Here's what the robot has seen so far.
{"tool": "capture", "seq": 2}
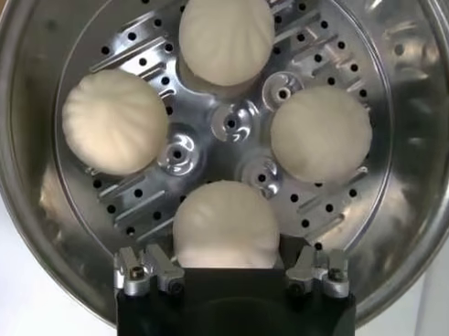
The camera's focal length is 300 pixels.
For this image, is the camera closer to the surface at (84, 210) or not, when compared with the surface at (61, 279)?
No.
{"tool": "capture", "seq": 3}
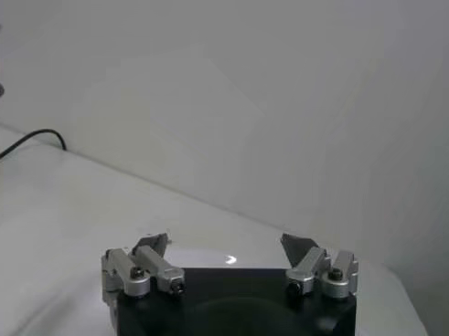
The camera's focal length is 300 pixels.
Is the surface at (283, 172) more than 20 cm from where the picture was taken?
Yes.
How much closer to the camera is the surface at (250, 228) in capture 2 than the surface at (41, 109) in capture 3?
37.5 cm.
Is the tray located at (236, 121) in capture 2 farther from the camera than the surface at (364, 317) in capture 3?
No.
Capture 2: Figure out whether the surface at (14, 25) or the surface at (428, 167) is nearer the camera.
The surface at (14, 25).
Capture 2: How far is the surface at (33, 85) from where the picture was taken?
19.8 cm.
